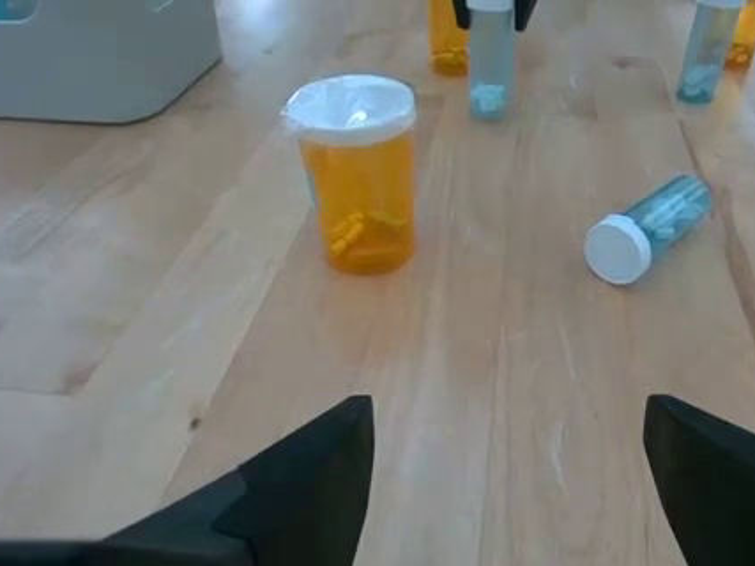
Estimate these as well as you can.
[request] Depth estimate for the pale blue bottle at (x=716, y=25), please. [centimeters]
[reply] Close to 32.0 centimeters.
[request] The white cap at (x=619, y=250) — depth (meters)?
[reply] Roughly 0.220 meters from the viewpoint.
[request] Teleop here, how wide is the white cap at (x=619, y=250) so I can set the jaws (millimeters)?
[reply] It measures about 25 millimeters.
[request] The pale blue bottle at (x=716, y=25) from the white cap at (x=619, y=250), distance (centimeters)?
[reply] Around 19.1 centimeters, point to point.
